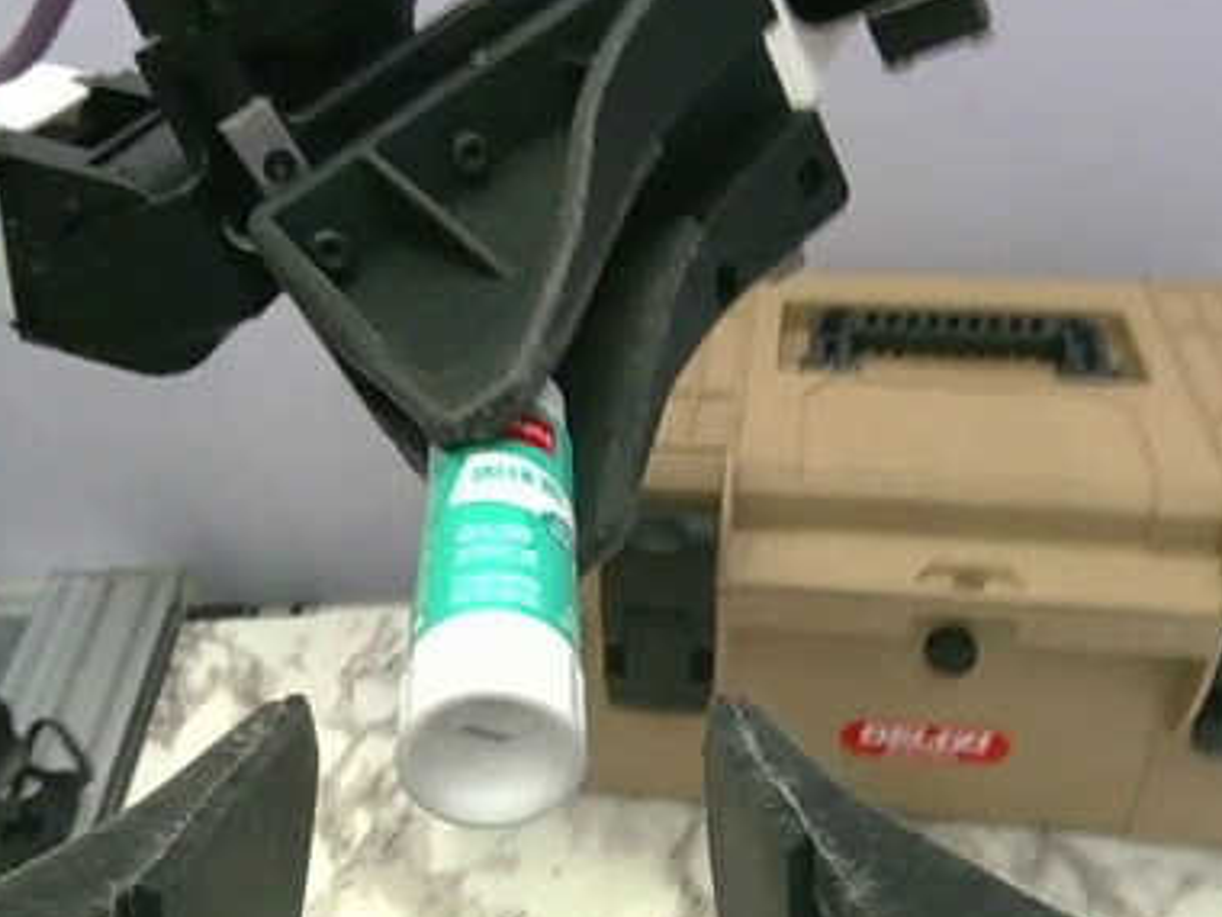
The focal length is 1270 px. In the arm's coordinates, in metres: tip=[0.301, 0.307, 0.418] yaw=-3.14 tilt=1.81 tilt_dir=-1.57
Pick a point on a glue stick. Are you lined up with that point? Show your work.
Glue stick: pixel (493, 751)
Spot straight below the gripper: (507, 724)
Offset right in the picture ≈ 0.000 m
Offset up in the picture ≈ -0.017 m
Picture right, in the arm's axes = (cos(yaw), sin(yaw)) = (cos(-3.14), sin(-3.14)) = (-1.000, -0.002)
Picture up, in the arm's axes = (-sin(yaw), cos(yaw)) = (0.002, -1.000)
Move = offset right × picture right + offset up × picture up = 0.000 × (-1.000, -0.002) + (-0.017) × (0.002, -1.000) = (0.000, 0.017) m
New position = tip + move = (0.301, 0.307) + (0.000, 0.017) = (0.301, 0.324) m
Length of the move = √(0.000² + 0.017²) = 0.017 m
Lined up (within 0.02 m)? 0.017 < 0.02, so yes
